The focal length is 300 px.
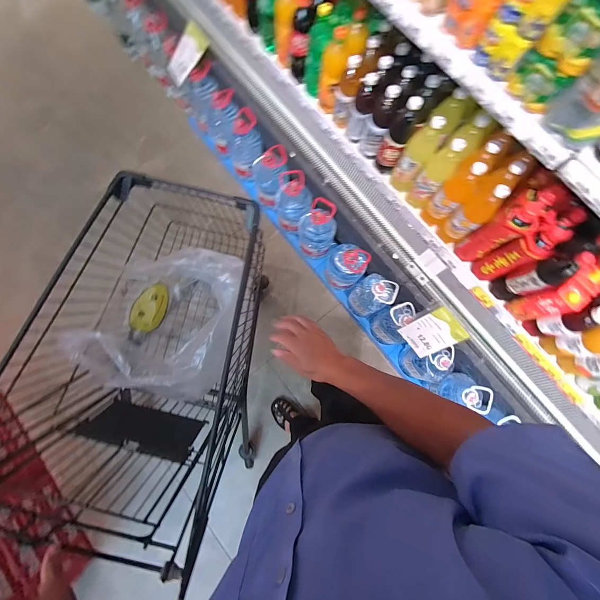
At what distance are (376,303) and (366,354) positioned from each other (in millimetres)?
259

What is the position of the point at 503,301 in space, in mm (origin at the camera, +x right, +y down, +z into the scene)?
(696, 5, 1020)

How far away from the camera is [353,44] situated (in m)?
0.892

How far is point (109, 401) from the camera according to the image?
819mm

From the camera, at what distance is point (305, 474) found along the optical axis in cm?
36.9

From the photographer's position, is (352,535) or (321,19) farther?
(321,19)

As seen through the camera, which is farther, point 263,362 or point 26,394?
point 263,362

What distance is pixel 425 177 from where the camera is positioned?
95.5 centimetres

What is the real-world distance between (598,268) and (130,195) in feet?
4.123

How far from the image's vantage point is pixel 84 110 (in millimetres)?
1484

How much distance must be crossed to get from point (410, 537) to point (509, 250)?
0.912 metres

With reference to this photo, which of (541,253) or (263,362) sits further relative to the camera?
(263,362)

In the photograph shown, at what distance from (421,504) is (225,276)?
0.683m

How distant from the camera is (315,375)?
1.738 ft

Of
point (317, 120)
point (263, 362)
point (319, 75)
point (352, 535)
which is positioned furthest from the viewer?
point (263, 362)

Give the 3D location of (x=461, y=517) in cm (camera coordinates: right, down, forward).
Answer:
(12.3, 16.4, 22.6)

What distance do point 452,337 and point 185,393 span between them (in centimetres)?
89.4

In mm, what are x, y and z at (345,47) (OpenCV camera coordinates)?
(138, -768, 906)

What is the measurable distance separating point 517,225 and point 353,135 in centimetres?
62.5

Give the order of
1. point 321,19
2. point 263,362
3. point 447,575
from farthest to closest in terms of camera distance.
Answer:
point 263,362 → point 321,19 → point 447,575

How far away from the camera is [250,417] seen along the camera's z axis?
1292mm

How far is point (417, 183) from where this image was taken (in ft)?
3.261

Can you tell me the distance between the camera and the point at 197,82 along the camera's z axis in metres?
1.237
